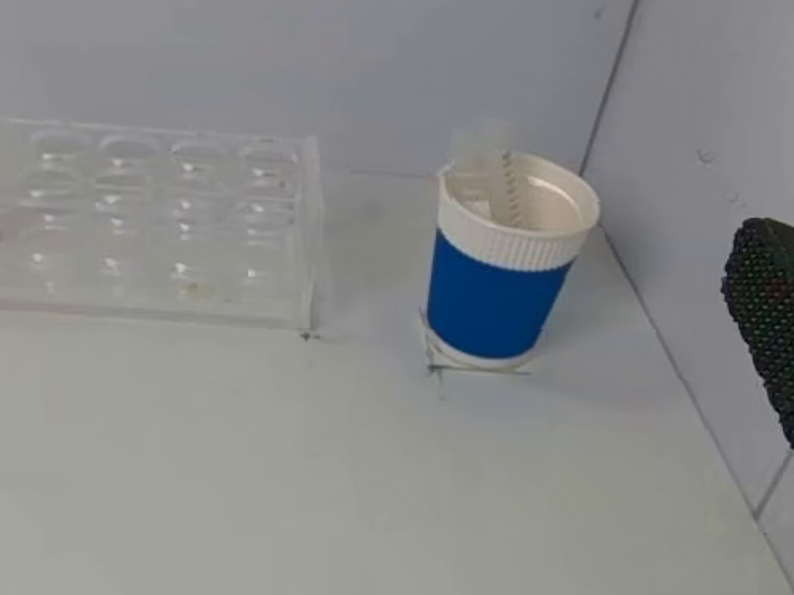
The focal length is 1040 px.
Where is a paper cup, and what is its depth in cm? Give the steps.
Location: (498, 264)
Endpoints: (433, 255), (570, 266)
Apparent size = √((570 - 433)² + (266 - 255)²) = 137 px
Real size ≈ 6.4 cm
Distance = focal length · real size / apparent size = 1040 · 6.4 / 137 = 48.6 cm
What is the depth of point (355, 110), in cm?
66.2
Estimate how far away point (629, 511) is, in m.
0.456
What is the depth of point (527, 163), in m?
0.522
